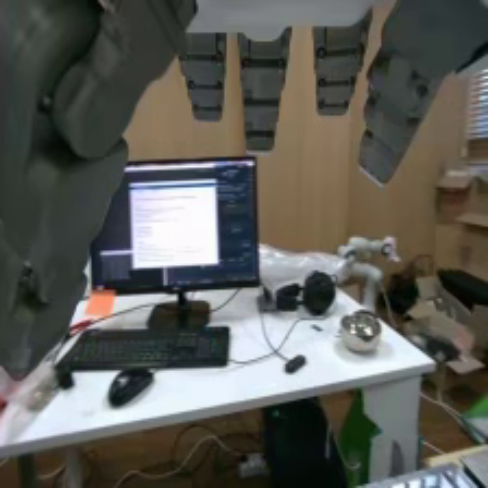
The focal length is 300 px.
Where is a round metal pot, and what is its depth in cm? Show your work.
Position in the image: (360, 332)
Edge pixels: (340, 331), (380, 331)
Apparent size = 380 - 340 = 40 px
Physical size ≈ 10.5 cm
Distance = focal length · physical size / apparent size = 300 · 10.5 / 40 = 78.8 cm
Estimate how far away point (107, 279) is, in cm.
95.1
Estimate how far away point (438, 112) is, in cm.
298.4
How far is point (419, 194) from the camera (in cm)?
304.7
